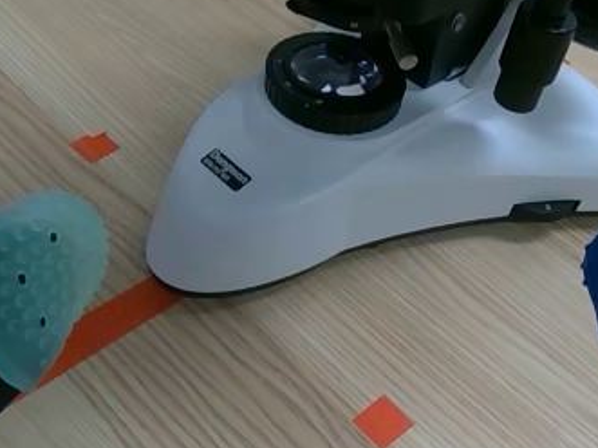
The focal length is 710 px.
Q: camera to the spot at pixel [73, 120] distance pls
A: about 41.3 centimetres
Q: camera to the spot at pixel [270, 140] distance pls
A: about 31.8 centimetres
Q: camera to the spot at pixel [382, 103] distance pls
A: about 31.9 centimetres
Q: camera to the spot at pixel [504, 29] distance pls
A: about 33.4 centimetres
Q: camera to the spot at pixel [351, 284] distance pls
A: about 35.2 centimetres
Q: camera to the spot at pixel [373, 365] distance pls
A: about 32.2 centimetres
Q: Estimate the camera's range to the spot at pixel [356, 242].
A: about 34.9 centimetres
